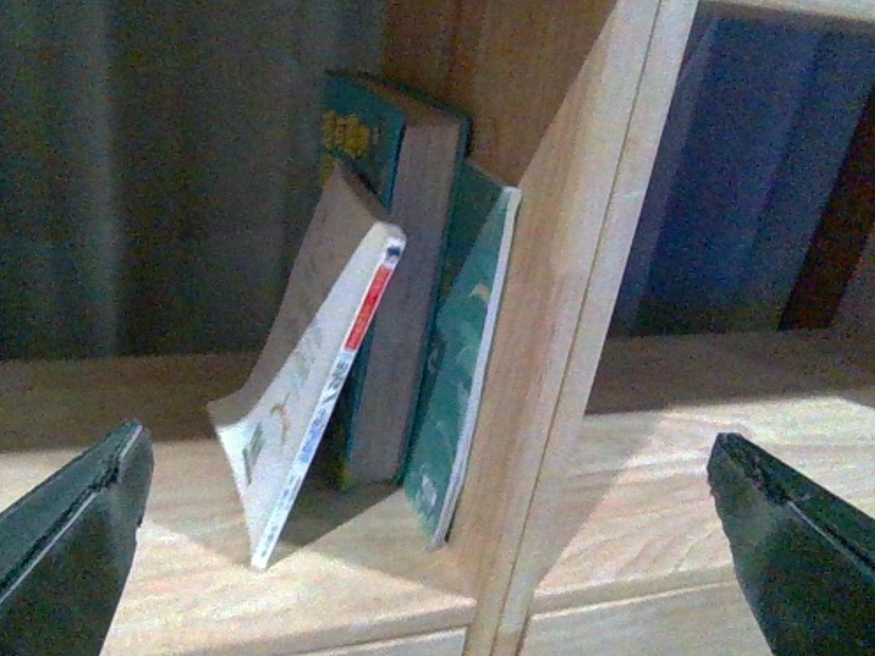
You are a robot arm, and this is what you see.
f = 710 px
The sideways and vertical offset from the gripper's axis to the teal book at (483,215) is 53 millimeters right and 74 millimeters down.
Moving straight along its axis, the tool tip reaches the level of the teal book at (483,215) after 261 millimeters.
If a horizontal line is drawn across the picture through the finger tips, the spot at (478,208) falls above it.
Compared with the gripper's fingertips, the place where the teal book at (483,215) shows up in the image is higher.
